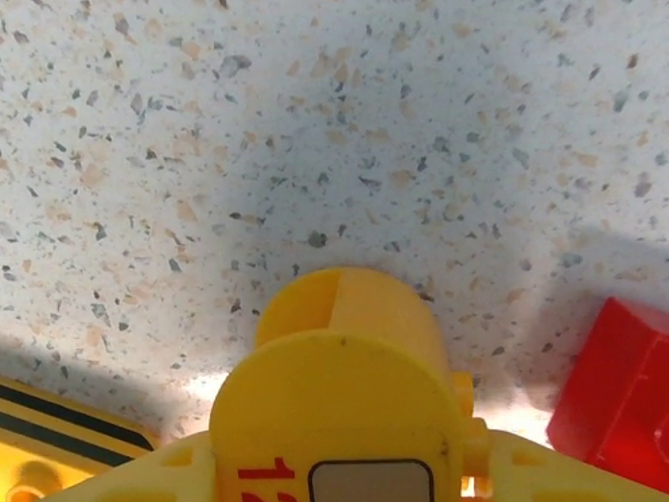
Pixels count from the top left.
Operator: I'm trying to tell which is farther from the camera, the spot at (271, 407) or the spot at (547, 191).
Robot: The spot at (547, 191)
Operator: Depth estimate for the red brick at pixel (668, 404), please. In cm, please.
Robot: 8.5 cm
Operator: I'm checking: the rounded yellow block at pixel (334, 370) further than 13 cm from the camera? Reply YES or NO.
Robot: NO
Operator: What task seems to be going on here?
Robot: Picking up or handling toy pieces
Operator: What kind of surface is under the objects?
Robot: The objects are on a pale surface covered in grey and tan speckles.
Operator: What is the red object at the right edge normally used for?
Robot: It looks like a toy brick, which is normally used for building things in play.
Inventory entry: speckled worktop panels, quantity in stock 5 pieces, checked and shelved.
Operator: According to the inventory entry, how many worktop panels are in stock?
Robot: 5 pieces
